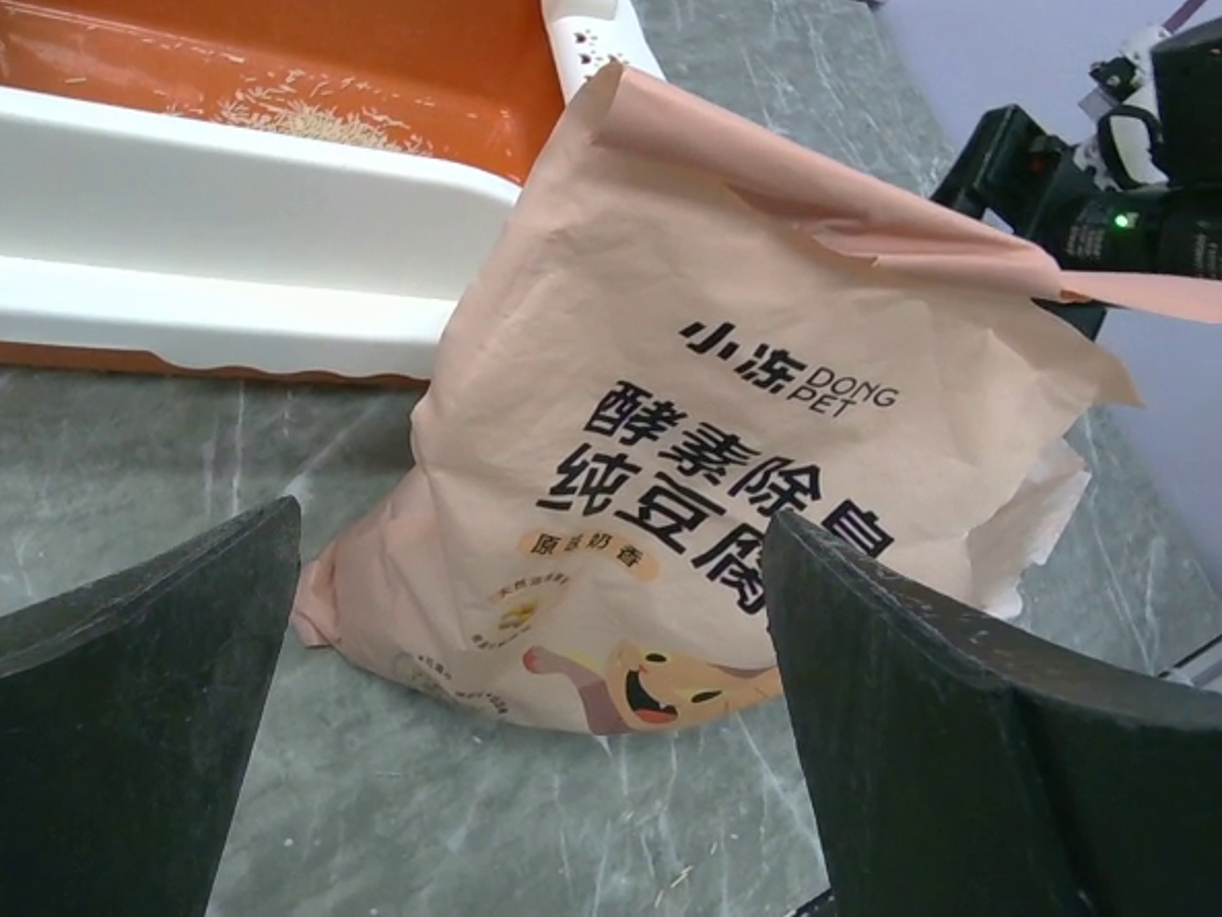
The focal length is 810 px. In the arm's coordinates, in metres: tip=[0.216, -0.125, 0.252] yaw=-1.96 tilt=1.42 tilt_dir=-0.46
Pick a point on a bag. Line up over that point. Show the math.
Bag: pixel (718, 330)
Going straight down, the gripper lands at: (306, 724)
Offset right in the image ≈ 0.047 m
Offset up in the image ≈ 0.058 m
Image right, in the arm's axes = (cos(yaw), sin(yaw)) = (cos(-1.96), sin(-1.96)) = (-0.379, -0.925)
Image up, in the arm's axes = (-sin(yaw), cos(yaw)) = (0.925, -0.379)
Move = offset right · image right + offset up · image up = 0.047 · (-0.379, -0.925) + 0.058 · (0.925, -0.379) = (0.036, -0.065) m
Goal = tip + move = (0.216, -0.125) + (0.036, -0.065) = (0.252, -0.190) m
Length of the move = √(0.036² + (-0.065)²) = 0.074 m
Lined up to begin with (within 0.02 m)? 0.074 ≥ 0.02, so no
